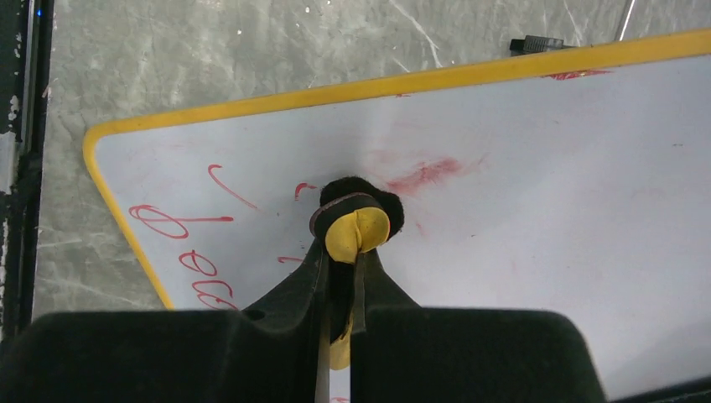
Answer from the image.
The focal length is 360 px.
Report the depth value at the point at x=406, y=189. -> The camera is separated from the point at x=406, y=189 by 13.7 centimeters.
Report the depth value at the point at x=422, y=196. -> The camera is separated from the point at x=422, y=196 by 13.7 centimeters.
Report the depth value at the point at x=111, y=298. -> The camera is separated from the point at x=111, y=298 by 21.4 centimeters.
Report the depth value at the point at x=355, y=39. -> The camera is separated from the point at x=355, y=39 by 24.3 centimeters.
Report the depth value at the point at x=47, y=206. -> The camera is separated from the point at x=47, y=206 by 18.5 centimeters.
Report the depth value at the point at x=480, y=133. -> The camera is separated from the point at x=480, y=133 by 11.9 centimeters.
